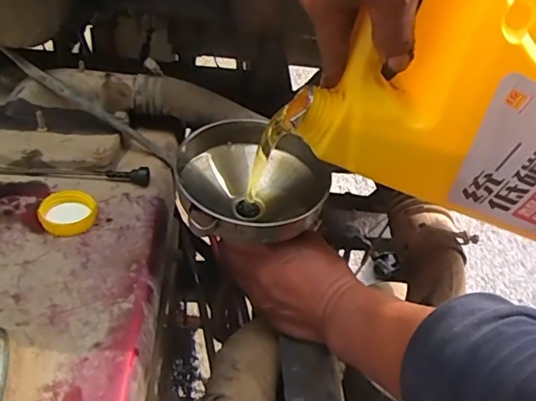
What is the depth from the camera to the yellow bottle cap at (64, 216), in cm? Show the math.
Edges: (36, 213), (97, 213)
Actual size parallel to the image plane ≈ 5.6 cm
Size in the image = 97 − 36 = 61 px
Focal length ≈ 500 px
Distance = focal length × actual size ÷ size in the image = 500 × 5.6 ÷ 61 = 45.9 cm
